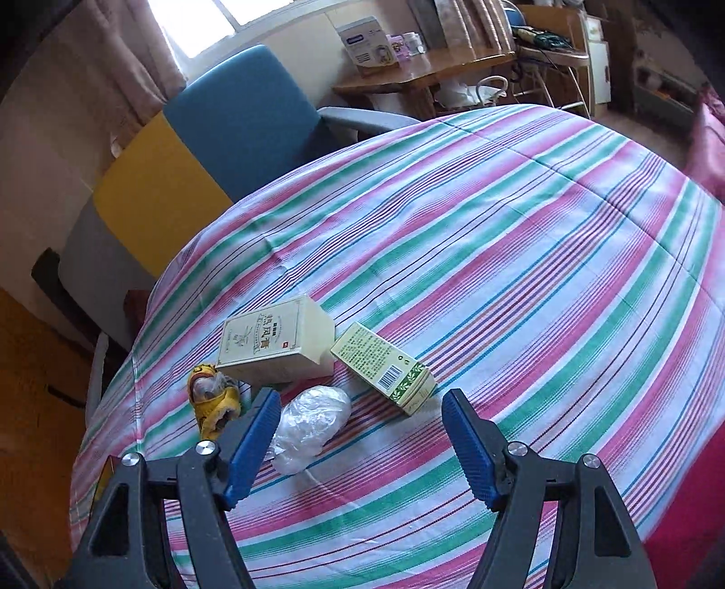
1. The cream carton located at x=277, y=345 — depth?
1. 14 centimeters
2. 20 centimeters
2.
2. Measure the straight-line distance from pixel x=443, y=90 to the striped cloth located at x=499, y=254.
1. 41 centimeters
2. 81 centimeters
2.
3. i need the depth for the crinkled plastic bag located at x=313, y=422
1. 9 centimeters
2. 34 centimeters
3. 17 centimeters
3.
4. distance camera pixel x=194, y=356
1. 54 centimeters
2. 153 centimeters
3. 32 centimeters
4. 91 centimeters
3.
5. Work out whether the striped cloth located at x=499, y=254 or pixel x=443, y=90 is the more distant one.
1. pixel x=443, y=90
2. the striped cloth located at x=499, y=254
1.
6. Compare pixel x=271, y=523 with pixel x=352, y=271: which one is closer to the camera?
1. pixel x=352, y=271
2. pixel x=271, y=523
2.
